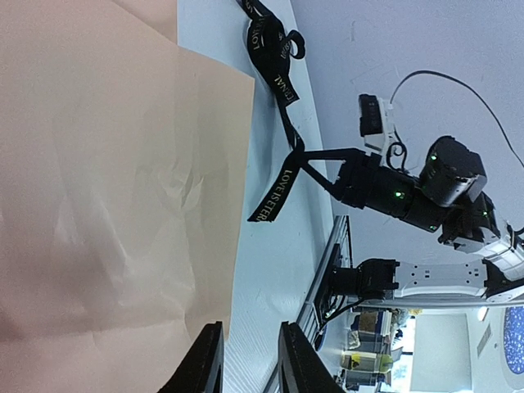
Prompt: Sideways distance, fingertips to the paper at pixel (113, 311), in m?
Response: Probably 0.060 m to the left.

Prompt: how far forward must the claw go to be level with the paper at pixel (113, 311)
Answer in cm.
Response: Roughly 0.6 cm ahead of the tips.

